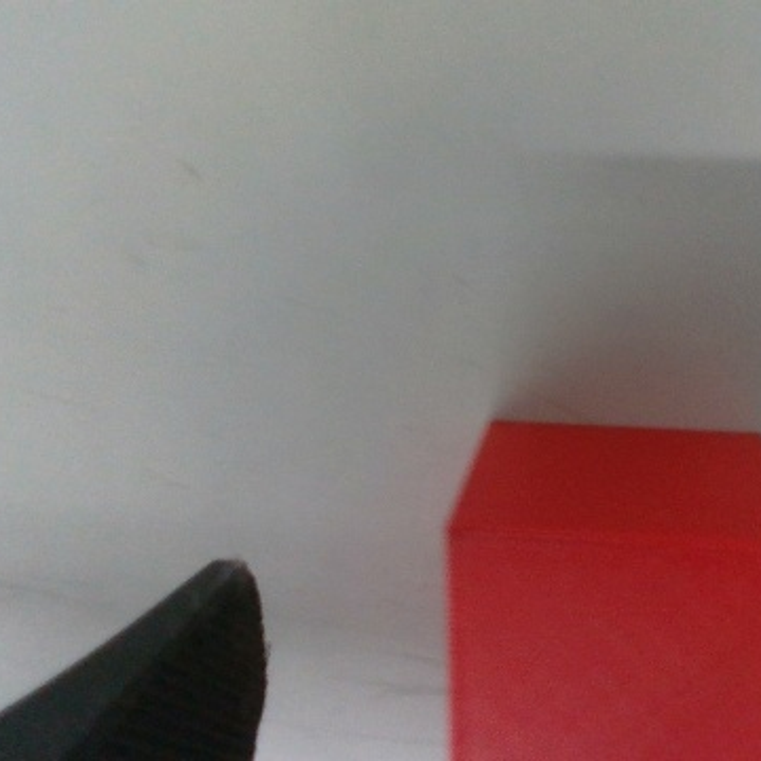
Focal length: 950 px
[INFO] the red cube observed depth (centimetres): 13
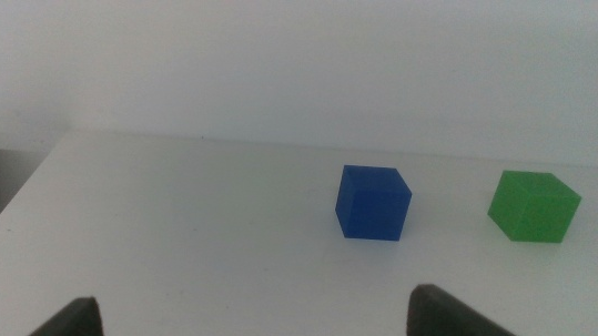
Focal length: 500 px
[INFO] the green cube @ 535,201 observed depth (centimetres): 45
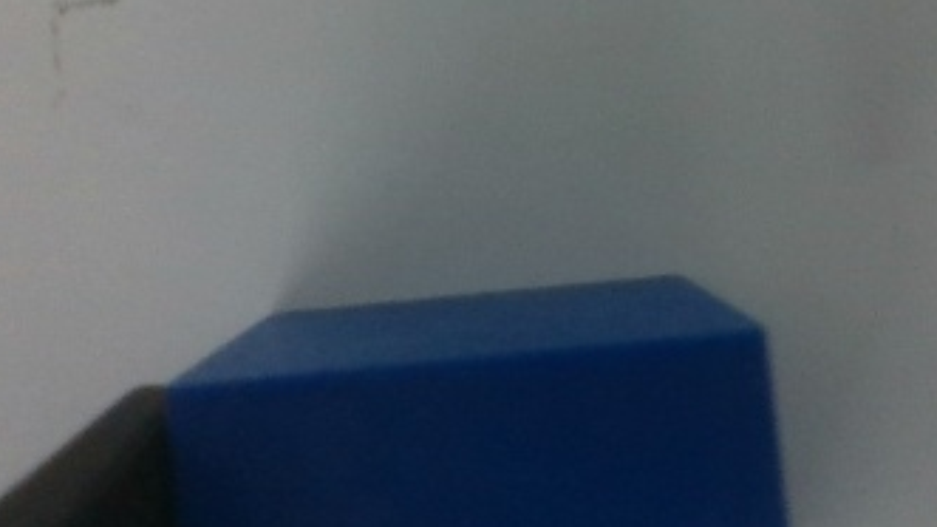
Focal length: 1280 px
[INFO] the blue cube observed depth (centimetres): 11
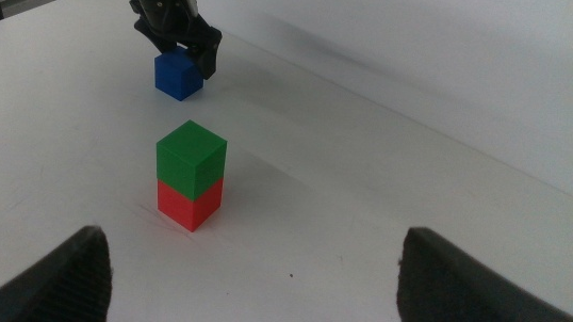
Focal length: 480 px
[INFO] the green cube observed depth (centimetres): 47
